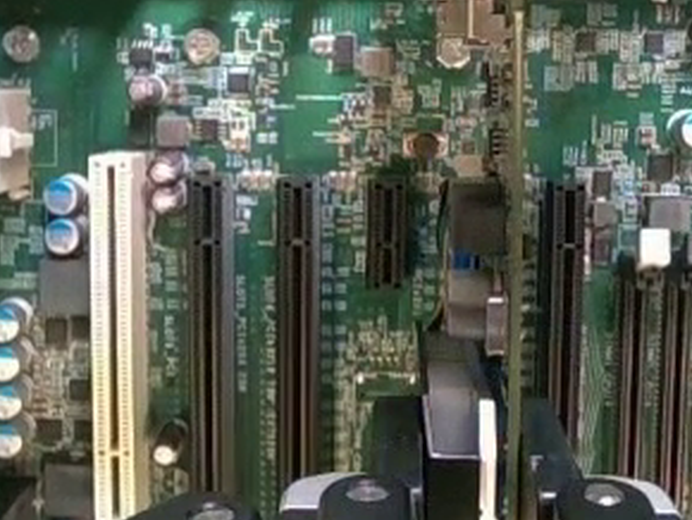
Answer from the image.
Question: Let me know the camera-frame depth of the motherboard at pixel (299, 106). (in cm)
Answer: That's 21.9 centimetres.

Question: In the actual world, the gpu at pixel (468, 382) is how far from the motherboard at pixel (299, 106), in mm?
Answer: Roughly 94 millimetres.

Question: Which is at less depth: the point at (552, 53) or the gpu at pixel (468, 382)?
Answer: Going with the gpu at pixel (468, 382).

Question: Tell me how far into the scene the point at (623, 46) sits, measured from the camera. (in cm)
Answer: About 21.3 centimetres from the camera.

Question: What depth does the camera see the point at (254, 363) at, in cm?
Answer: It's 22.8 centimetres away.

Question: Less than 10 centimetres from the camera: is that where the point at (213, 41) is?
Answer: no

